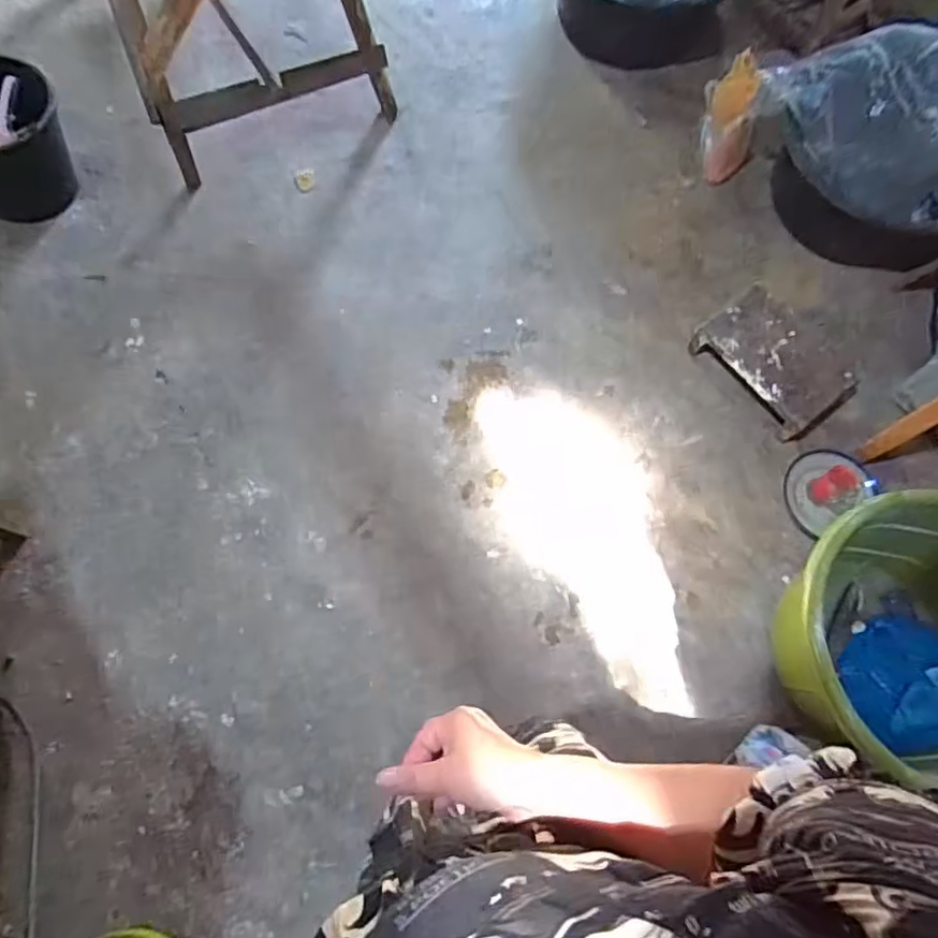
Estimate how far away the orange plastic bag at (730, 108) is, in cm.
156.2
